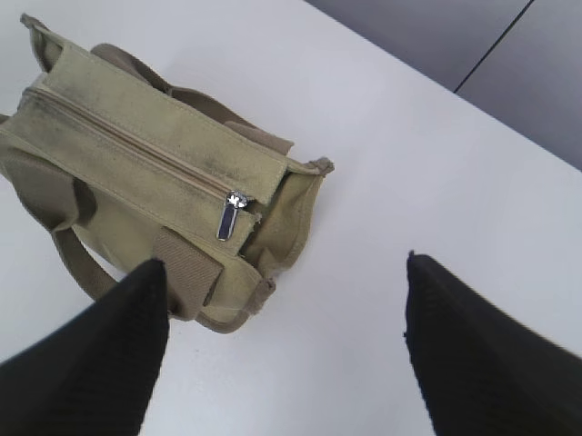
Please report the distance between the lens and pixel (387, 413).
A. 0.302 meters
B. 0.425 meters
B.

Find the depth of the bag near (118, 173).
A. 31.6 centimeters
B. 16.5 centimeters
A.

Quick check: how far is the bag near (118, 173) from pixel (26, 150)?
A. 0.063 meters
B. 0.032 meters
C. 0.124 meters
A.

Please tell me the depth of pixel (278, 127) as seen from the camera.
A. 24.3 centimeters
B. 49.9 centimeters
B.

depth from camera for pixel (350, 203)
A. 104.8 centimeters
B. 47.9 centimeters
B.

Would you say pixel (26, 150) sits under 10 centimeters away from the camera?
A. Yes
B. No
B.

